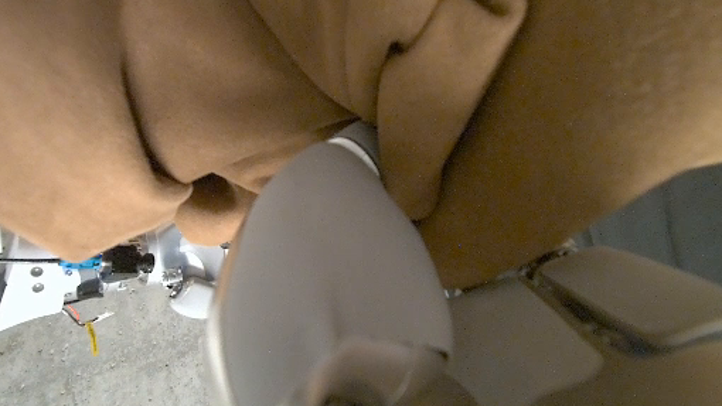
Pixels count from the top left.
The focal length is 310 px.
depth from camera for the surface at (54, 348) 0.551 meters, roughly.
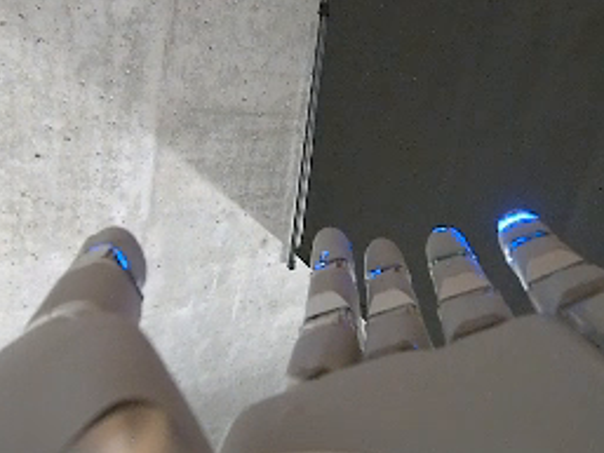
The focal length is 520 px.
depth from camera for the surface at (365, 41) 1.022 meters, roughly.
